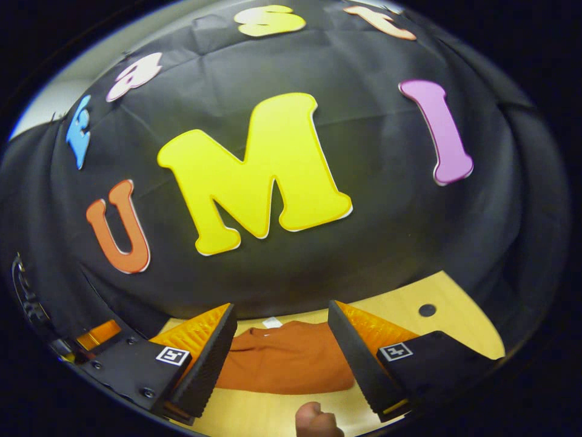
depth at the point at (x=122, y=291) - 511 mm
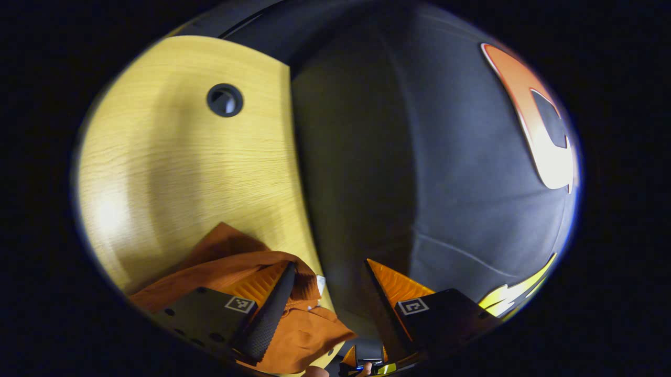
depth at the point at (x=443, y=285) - 214 mm
